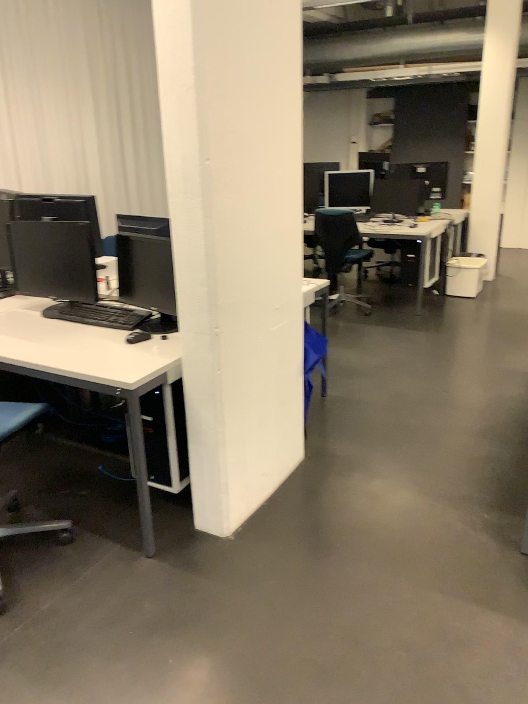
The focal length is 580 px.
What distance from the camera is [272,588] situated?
206 cm

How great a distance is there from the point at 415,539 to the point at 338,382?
1602 mm

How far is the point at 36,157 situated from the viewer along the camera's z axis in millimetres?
4762

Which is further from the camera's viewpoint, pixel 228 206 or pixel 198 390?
pixel 198 390

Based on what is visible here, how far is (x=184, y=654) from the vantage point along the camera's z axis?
1792 mm

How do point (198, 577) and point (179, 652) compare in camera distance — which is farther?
point (198, 577)

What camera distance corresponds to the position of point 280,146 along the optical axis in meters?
2.24

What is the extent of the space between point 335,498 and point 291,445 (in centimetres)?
31

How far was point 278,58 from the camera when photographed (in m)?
2.12

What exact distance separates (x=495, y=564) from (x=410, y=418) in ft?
3.98

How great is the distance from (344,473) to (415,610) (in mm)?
882

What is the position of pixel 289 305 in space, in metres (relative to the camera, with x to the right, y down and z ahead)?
(0.11, -0.17, 2.50)

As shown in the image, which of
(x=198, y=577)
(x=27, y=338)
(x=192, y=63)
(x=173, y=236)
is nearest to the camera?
(x=192, y=63)

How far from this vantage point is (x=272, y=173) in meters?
2.23

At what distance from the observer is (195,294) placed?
80.8 inches

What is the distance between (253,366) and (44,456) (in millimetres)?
1358

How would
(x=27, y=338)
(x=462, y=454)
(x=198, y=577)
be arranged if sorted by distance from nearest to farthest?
(x=198, y=577) < (x=27, y=338) < (x=462, y=454)

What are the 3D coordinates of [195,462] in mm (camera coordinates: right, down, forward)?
(-269, 468, 2318)

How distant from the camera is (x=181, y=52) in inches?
70.1

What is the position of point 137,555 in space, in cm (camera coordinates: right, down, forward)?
(-48, 81, 223)

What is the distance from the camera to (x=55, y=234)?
274 centimetres

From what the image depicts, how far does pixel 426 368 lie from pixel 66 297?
2390 mm

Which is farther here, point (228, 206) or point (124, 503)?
point (124, 503)
